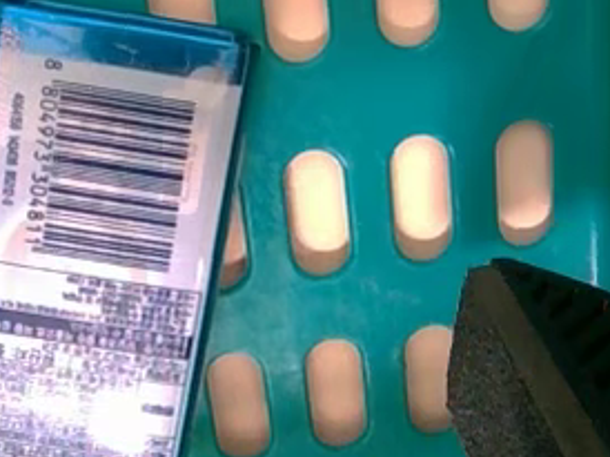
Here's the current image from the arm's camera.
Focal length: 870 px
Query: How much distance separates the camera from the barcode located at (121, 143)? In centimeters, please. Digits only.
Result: 13.1
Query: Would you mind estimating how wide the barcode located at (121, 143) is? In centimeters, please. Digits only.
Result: 2.0
